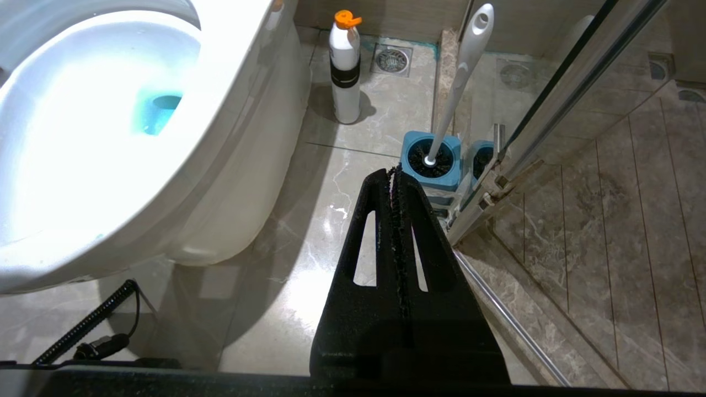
[request] Depth of pixel (218, 156) from the viewer (cm)? Return JSON.
[reply] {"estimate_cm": 43.3}
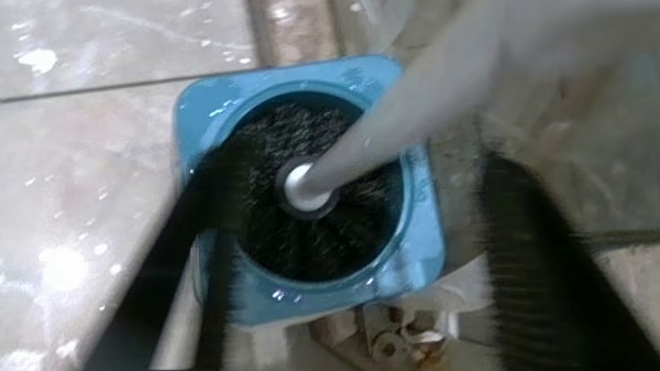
[request] Depth of pixel (28, 100) from the viewer (cm)? Return JSON.
[reply] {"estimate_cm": 43.3}
